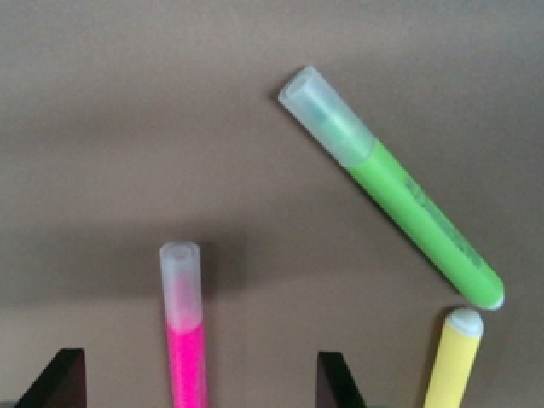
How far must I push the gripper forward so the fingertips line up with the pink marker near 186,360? Approximately 6.1 cm
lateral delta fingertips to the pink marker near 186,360 Left 1.0 cm
